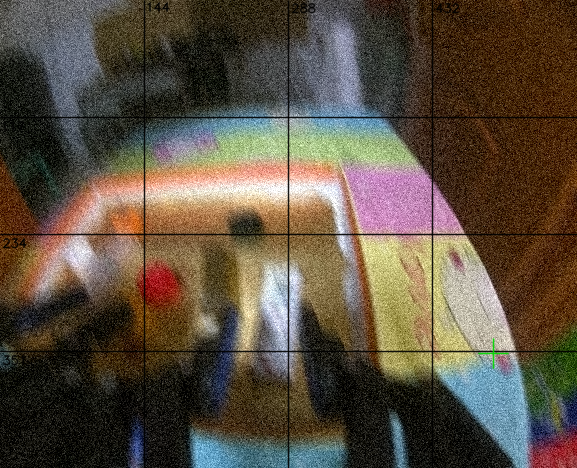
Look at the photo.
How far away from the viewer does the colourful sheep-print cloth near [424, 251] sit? Somewhere near 215 millimeters.
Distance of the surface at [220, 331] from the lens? I'd say 94 millimeters.
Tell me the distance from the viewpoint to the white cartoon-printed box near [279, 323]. Around 154 millimeters.
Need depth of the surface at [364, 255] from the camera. That's 168 millimeters.
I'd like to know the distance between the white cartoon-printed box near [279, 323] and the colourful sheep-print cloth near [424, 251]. My estimate is 147 millimeters.
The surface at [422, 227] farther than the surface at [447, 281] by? 50 millimeters, approximately.
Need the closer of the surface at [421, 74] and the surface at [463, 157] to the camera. I'd say the surface at [463, 157].
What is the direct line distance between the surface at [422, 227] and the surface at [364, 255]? Roughly 112 millimeters in a straight line.
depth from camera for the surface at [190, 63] 1332 millimeters.
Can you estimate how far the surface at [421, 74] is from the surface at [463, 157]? That's roughly 404 millimeters.
